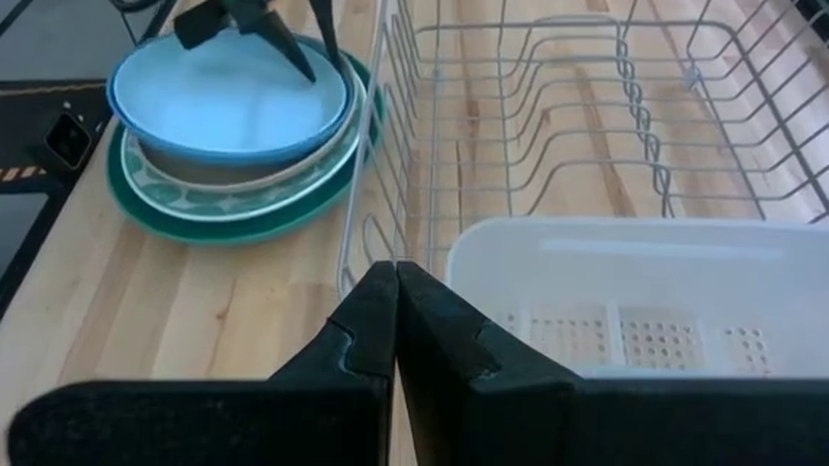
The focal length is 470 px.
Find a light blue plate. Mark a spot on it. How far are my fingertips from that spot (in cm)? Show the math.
Where the fingertips would meet: pixel (412, 283), depth ≈ 10.9 cm
Light blue plate: pixel (216, 102), depth ≈ 41.7 cm
Ahead = object depth - fingertip depth = 41.7 - 10.9 = 30.8 cm
Right of the fingertips ≈ -14.4 cm
Down from the fingertips ≈ -10.8 cm
Total distance = sqrt(ahead^2 + right^2 + down^2) = sqrt(30.8^2 + (-14.4)^2 + (-10.8)^2) = 35.7 cm
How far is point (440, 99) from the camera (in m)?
0.464
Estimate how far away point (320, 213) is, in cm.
36.1
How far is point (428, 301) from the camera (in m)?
0.083
